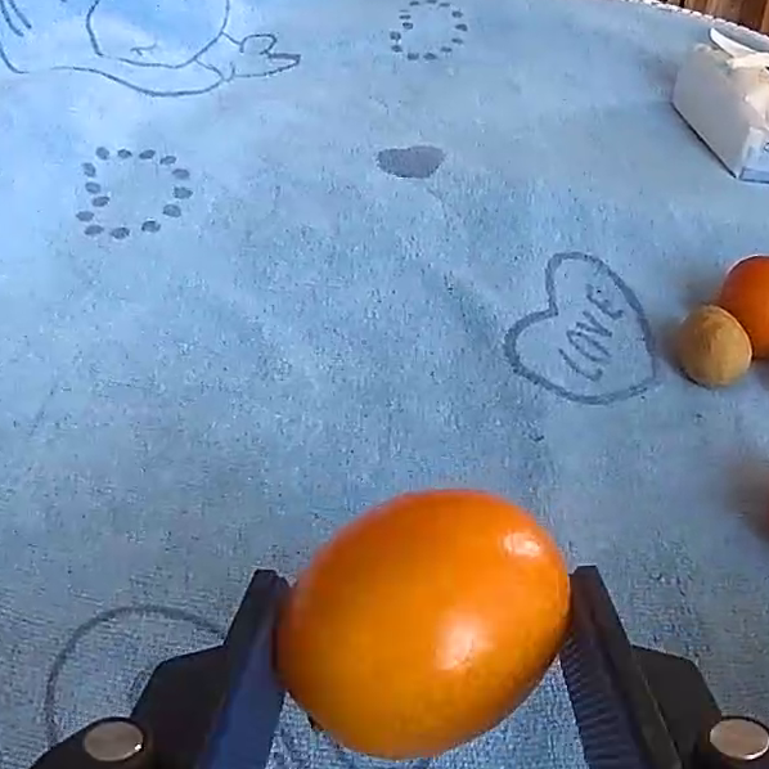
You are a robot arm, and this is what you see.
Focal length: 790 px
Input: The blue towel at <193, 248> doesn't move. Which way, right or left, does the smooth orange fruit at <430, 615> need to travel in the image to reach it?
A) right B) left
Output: B
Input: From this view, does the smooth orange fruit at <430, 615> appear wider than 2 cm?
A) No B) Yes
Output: B
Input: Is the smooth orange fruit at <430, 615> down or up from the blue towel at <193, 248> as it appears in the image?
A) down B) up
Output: A
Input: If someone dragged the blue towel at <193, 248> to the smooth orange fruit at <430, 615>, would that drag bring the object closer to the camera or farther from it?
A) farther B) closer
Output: B
